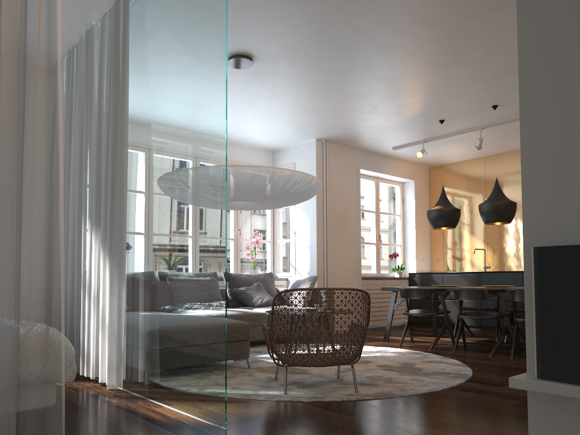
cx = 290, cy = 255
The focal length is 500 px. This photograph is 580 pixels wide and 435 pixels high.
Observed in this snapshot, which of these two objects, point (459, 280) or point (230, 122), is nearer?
point (230, 122)

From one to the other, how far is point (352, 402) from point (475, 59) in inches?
132

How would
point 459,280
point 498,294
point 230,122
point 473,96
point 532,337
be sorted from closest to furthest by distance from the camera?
point 532,337
point 498,294
point 473,96
point 230,122
point 459,280

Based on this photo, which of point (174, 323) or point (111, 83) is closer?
point (174, 323)

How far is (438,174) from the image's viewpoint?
8.88 meters

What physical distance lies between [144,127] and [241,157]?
13.4 feet

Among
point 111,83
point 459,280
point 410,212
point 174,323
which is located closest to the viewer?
point 174,323

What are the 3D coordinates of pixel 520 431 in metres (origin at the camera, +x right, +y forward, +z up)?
(1.16, 2.52, -0.89)

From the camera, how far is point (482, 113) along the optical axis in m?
6.11

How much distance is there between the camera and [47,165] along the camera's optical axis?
2.06m

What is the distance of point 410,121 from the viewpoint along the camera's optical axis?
6.40 m

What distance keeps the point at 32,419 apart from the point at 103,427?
0.70m

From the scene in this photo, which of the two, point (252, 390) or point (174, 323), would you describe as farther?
point (252, 390)

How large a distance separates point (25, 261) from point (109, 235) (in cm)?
150

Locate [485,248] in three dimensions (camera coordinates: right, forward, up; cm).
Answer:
(320, 818, 10)

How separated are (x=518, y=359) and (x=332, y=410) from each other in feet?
8.75

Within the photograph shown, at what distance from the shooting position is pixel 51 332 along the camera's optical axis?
2062mm

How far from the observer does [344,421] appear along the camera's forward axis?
271 centimetres

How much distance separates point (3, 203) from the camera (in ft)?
6.33

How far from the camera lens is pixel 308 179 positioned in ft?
13.6

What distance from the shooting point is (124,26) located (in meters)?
3.51

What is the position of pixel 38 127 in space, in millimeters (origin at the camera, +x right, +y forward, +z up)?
(-1026, 2042, 522)

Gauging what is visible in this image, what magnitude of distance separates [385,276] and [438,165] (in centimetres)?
222
